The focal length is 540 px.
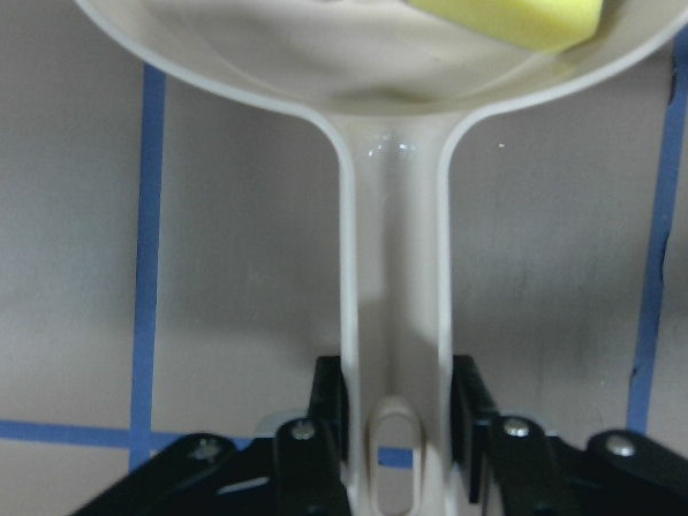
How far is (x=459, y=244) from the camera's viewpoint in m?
0.25

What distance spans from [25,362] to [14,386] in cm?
1.3

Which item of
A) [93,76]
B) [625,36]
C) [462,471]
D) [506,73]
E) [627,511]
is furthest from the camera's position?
[93,76]

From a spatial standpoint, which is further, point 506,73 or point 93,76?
point 93,76

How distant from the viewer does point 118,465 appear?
10.32 inches

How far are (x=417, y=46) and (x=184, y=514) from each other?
0.18m

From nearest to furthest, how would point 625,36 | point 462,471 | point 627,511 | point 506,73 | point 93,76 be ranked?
point 627,511, point 462,471, point 625,36, point 506,73, point 93,76

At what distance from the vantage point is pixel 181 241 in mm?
253

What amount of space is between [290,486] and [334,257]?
0.17 meters

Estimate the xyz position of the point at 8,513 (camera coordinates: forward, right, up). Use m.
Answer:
(0.265, -0.162, -0.124)

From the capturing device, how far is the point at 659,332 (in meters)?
0.25

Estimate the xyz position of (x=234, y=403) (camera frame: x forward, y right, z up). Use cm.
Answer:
(25.9, -5.2, -6.9)

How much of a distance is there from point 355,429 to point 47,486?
20.1 centimetres

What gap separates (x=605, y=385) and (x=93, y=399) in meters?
0.24

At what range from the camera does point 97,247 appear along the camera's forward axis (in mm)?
253

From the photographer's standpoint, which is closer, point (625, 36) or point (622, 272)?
point (625, 36)

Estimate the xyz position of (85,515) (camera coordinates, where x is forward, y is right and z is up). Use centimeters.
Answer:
(8.6, -4.1, -4.1)

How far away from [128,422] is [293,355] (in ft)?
0.28

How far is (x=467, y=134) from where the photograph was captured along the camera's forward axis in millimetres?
247

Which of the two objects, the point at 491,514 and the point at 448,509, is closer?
the point at 491,514

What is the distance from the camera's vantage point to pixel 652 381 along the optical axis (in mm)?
255

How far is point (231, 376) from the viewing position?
25.8 centimetres

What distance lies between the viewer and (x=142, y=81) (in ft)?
0.81
